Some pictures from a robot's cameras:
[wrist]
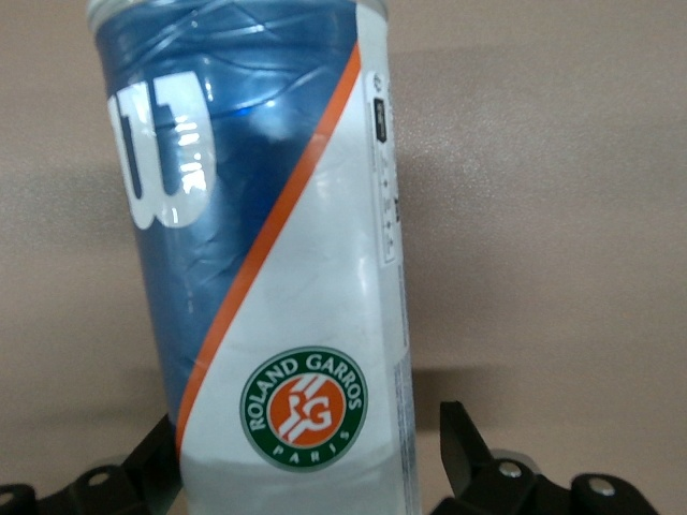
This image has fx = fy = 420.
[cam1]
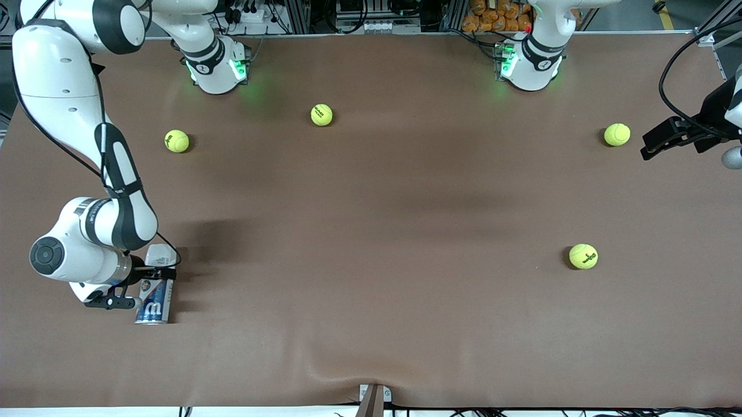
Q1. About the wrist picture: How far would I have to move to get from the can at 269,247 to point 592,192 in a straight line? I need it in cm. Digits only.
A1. 12.8

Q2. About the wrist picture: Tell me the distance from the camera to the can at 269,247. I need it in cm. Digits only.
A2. 9.1

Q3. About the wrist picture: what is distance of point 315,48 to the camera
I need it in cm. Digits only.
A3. 8.6

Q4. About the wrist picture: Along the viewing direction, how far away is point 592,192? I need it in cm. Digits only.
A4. 15.5

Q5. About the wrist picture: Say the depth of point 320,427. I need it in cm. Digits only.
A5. 9.9

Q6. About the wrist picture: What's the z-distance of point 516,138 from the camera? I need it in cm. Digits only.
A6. 15.2

